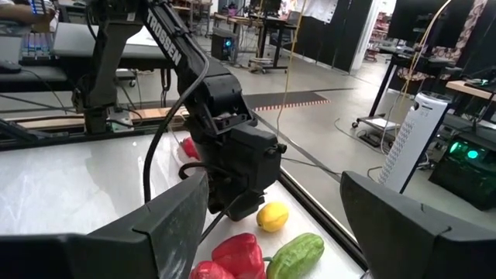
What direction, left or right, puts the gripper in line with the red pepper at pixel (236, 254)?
Confirmed: left.

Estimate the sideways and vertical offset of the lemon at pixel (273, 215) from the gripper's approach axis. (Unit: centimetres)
Shift 2.9 cm right and 23.8 cm down.

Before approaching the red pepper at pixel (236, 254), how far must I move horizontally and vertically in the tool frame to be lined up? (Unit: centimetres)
Shift 3.3 cm left and 22.9 cm down.

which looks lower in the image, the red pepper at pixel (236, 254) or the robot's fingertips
In the image, the red pepper at pixel (236, 254) appears lower than the robot's fingertips.

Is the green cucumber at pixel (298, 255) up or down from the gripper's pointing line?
Move down.

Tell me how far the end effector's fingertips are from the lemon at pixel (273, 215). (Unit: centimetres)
About 37.7 cm.

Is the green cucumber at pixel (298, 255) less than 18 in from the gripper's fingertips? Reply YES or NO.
YES.

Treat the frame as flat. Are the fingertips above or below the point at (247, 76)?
The fingertips appear below the point at (247, 76) in the frame.

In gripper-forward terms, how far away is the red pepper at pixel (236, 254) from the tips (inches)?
Estimated 7.4 in.

